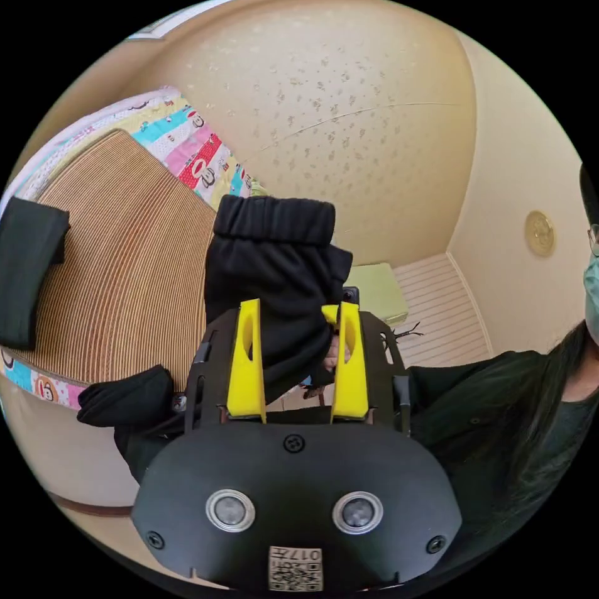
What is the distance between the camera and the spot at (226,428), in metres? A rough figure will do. 0.05 metres
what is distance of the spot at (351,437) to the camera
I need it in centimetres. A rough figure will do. 5 centimetres
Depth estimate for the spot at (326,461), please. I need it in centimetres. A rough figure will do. 4 centimetres
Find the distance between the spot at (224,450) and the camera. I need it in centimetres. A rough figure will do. 4 centimetres
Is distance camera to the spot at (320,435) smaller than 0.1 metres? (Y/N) Y
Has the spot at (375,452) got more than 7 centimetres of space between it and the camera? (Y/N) N
